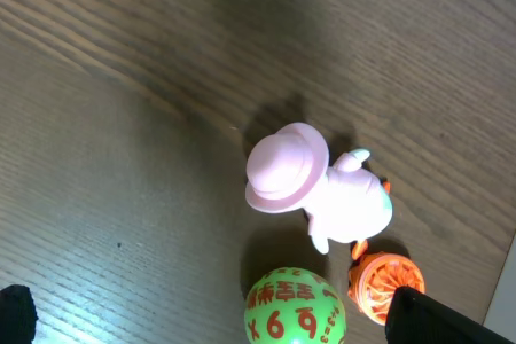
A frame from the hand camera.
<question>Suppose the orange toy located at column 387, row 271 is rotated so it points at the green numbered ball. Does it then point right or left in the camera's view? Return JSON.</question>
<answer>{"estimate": "left"}</answer>
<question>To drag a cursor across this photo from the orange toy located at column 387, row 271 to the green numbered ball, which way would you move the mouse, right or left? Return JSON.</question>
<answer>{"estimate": "left"}</answer>
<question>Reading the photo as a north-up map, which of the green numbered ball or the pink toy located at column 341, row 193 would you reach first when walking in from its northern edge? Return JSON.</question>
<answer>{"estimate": "the pink toy"}</answer>
